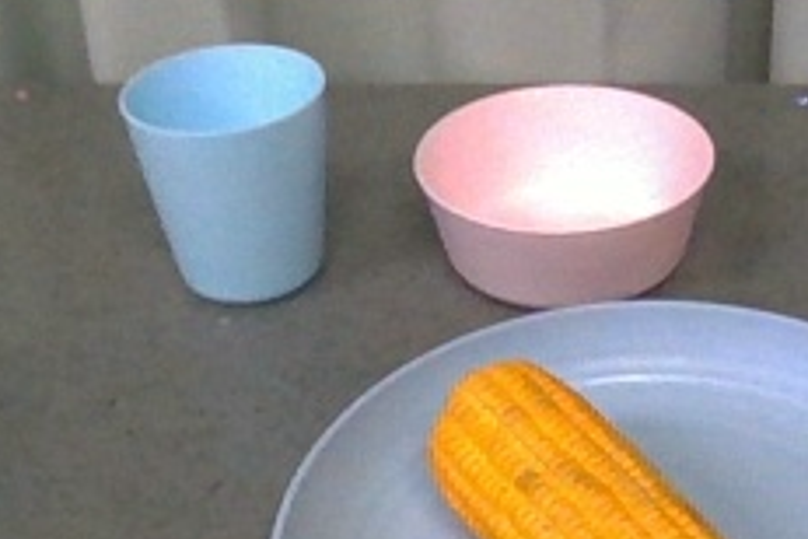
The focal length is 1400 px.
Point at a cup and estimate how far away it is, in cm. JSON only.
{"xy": [260, 197], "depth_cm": 51.8}
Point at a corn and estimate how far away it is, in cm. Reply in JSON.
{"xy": [571, 509], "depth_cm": 38.4}
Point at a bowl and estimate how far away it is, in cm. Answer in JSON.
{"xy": [564, 187], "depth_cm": 60.1}
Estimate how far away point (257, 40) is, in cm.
71.3
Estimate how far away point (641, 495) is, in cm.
38.5
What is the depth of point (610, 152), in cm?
59.7
